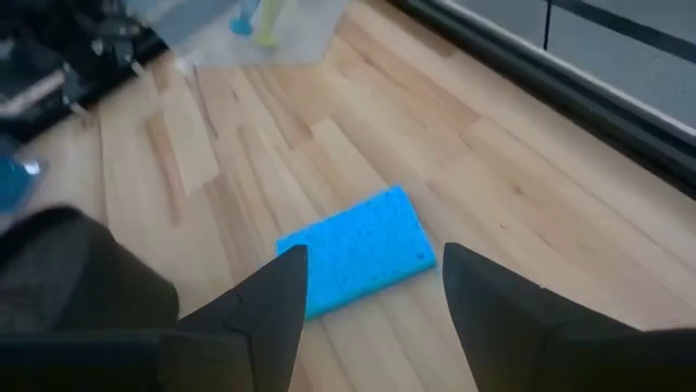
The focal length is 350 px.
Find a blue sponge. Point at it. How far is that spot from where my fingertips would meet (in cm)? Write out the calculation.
Where the fingertips would meet: pixel (379, 258), depth ≈ 10.9 cm
Blue sponge: pixel (359, 250), depth ≈ 24.0 cm
Ahead = object depth − fingertip depth = 24.0 − 10.9 = 13.1 cm
Right of the fingertips ≈ -0.1 cm
Down from the fingertips ≈ 1.7 cm
Total distance = √(ahead² + right² + down²) = √(13.1² + (-0.1)² + 1.7²) = 13.2 cm
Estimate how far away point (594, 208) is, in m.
0.22
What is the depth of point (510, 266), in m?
0.22
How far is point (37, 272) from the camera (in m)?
0.23
